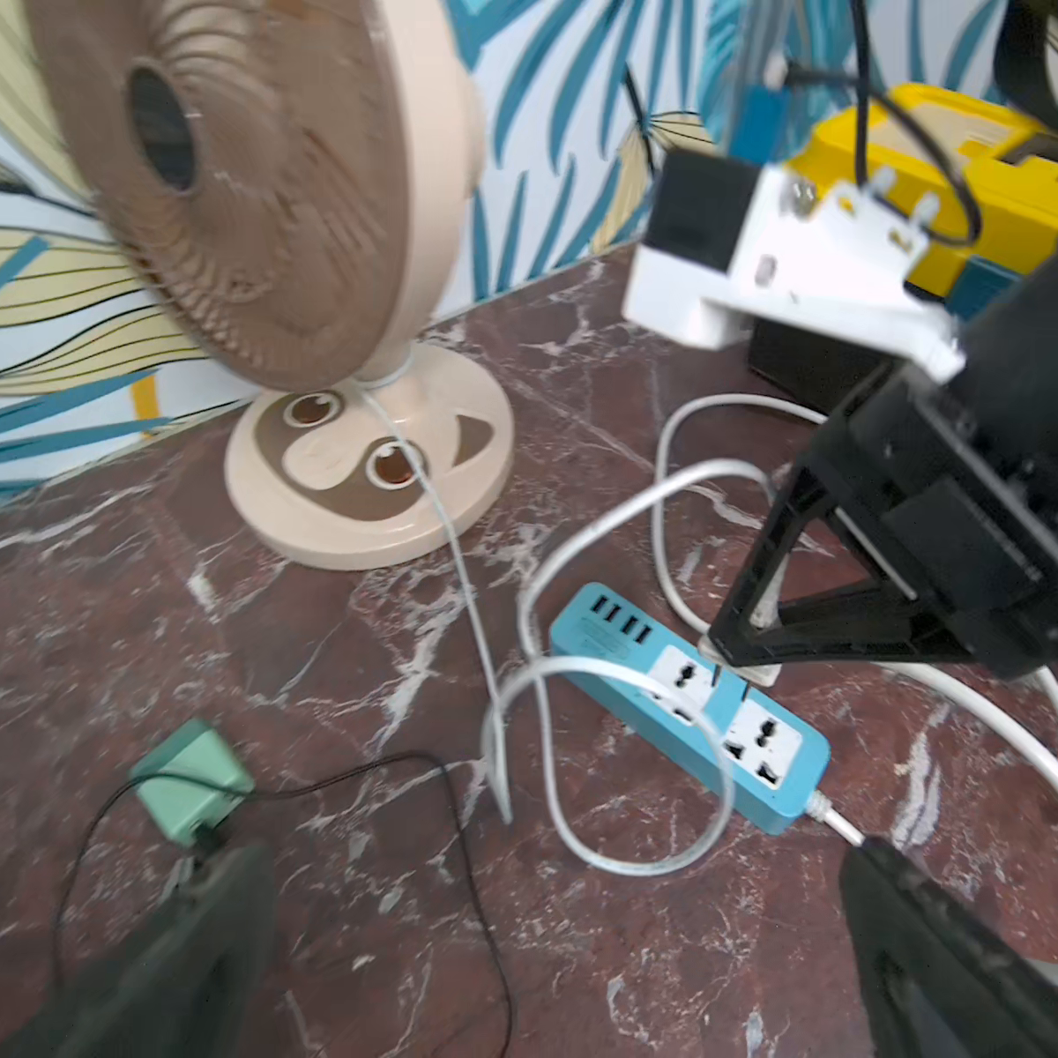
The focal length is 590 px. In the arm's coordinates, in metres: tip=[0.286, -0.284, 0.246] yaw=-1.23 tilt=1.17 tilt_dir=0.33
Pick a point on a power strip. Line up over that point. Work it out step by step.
Power strip: pixel (782, 755)
Going straight down, the gripper lands at: (541, 990)
Gap right in the image: about 0.124 m
Gap up in the image: about 0.091 m
Image right, in the arm's axes = (cos(yaw), sin(yaw)) = (cos(-1.23), sin(-1.23)) = (0.334, -0.942)
Image up, in the arm's axes = (-sin(yaw), cos(yaw)) = (0.942, 0.334)
Move = gap right * image right + gap up * image up = 0.124 * (0.334, -0.942) + 0.091 * (0.942, 0.334) = (0.127, -0.086) m
New position = tip + move = (0.286, -0.284) + (0.127, -0.086) = (0.413, -0.370) m
Distance to move = sqrt(0.127^2 + (-0.086)^2) = 0.153 m
Already lined up (within 0.02 m)? 0.153 >= 0.02, so no
